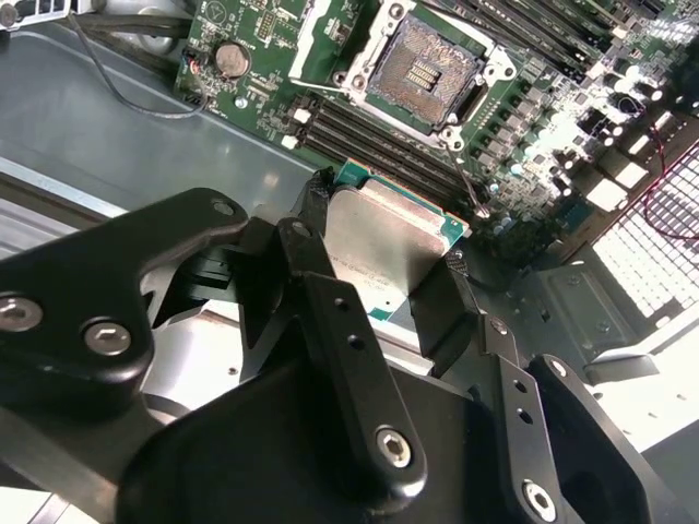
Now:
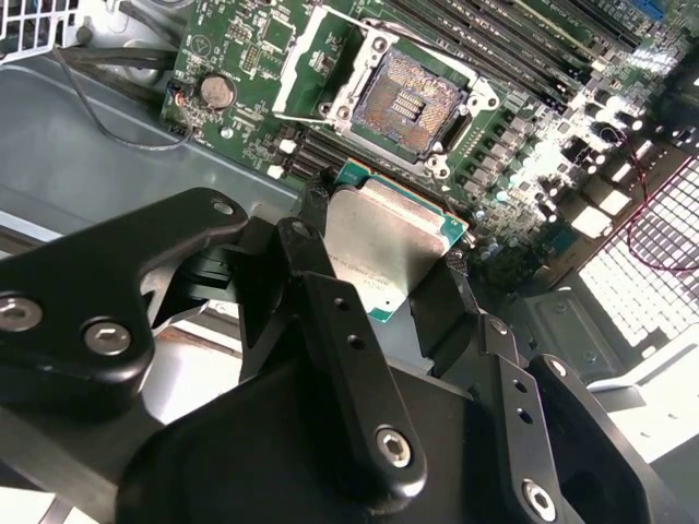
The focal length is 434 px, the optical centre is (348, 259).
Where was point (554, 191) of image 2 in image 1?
[569, 164]
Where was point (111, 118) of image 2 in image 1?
[127, 86]
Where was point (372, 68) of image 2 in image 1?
[388, 36]
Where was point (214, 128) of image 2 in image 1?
[228, 97]
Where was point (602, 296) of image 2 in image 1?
[616, 269]
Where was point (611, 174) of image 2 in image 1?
[628, 146]
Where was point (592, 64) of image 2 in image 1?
[613, 31]
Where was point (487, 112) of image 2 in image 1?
[504, 82]
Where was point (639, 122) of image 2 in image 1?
[659, 93]
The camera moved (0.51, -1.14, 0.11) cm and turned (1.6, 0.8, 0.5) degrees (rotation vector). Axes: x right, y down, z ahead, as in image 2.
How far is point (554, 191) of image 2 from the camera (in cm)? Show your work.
Match in image 1: (569, 164)
Lens distortion: small
Corrected for the turn = (569, 164) rotated by (-1.6, -0.8, -0.5) degrees = (559, 175)
Disparity in y = 175 - 191 = -16 px
Pixels from centre = 175 - 259 = -84 px
Depth = (focal length × move down - pixels from centre × move ahead) / disparity = (434 × (-1.14) - (-84) × 0.11) / (-16) = (-494.76 - (-9.24)) / (-16) = -485.52 / (-16) = 30.3 cm
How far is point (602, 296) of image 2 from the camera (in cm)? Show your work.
Match in image 1: (616, 269)
Lens distortion: small
Corrected for the turn = (616, 269) rotated by (-1.6, -0.8, -0.5) degrees = (608, 279)
Disparity in y = 279 - 296 = -17 px
Pixels from centre = 279 - 259 = 20 px
Depth = (focal length × move down - pixels from centre × move ahead) / disparity = (434 × (-1.14) - 20 × 0.11) / (-17) = (-494.76 - 2.2) / (-17) = -496.96 / (-17) = 29.2 cm
